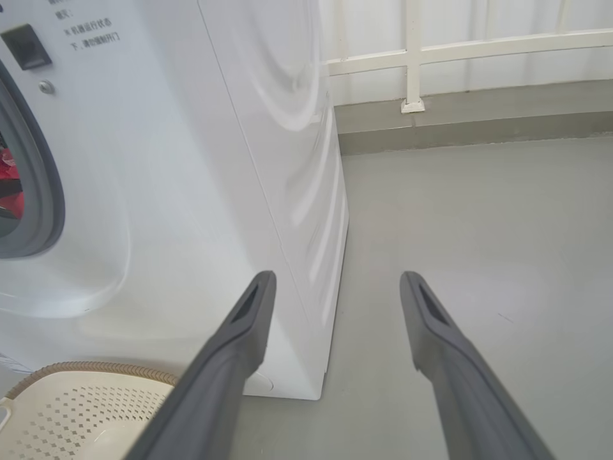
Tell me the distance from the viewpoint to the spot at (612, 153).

Estimated at 761 millimeters.

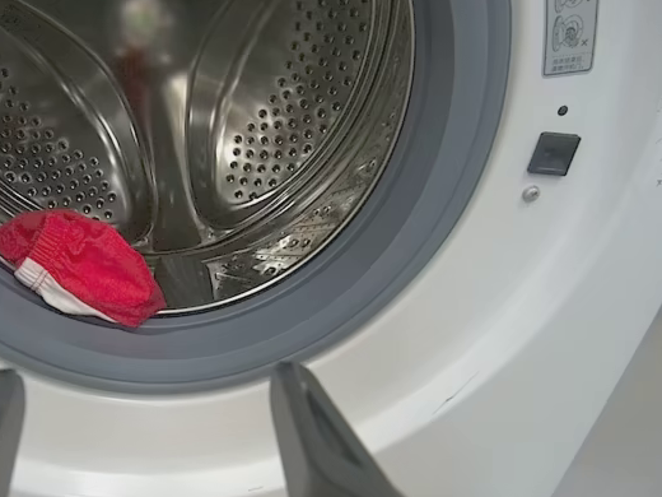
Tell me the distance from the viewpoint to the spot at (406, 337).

Estimated at 399 millimeters.

